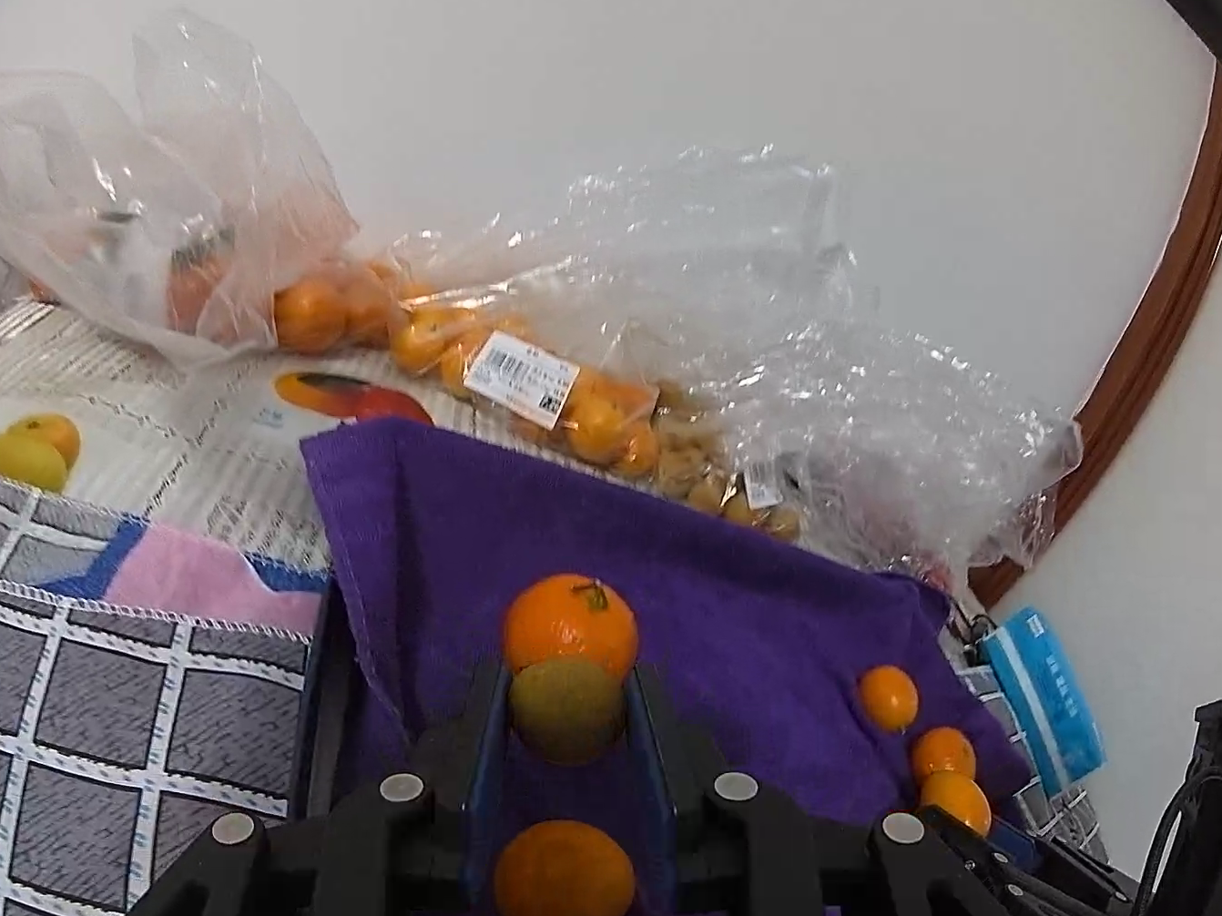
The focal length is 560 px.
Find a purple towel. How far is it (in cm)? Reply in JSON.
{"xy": [758, 636], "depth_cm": 25.9}
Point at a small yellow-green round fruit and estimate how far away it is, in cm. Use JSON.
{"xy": [566, 705], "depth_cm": 10.7}
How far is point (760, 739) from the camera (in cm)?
20.7
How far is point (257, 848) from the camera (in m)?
0.06
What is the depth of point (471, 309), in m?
0.29
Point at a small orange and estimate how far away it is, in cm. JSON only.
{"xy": [951, 791], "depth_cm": 18.4}
